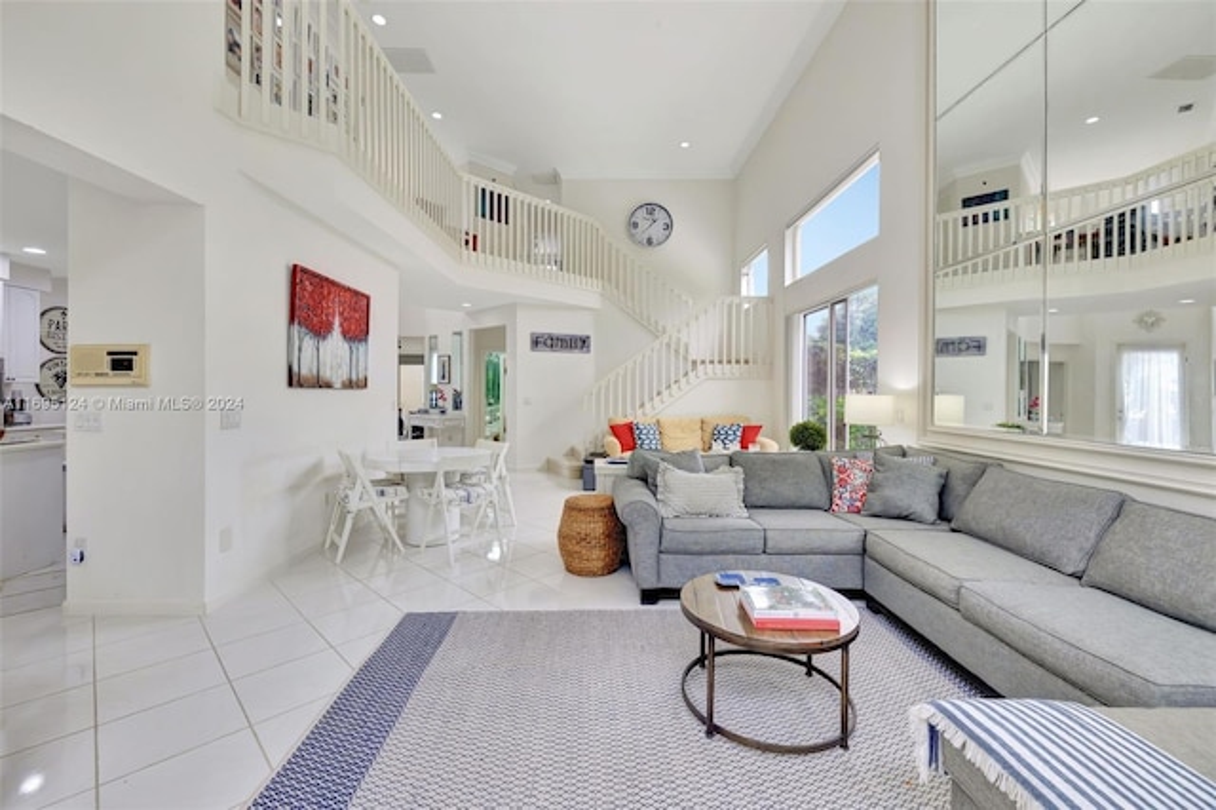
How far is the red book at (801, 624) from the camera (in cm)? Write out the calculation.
Edge pixels: (752, 625), (840, 625)
Physical size ≈ 31.4 cm
Size in the image = 840 - 752 = 88 px
Focal length ≈ 490 px
Depth = focal length · physical size / size in the image = 490 · 31.4 / 88 = 174.8 cm
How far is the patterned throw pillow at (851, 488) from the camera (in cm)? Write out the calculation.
Edge pixels: (851, 456), (851, 514)
Physical size ≈ 38.6 cm
Size in the image = 514 - 456 = 58 px
Depth = focal length · physical size / size in the image = 490 · 38.6 / 58 = 326.1 cm
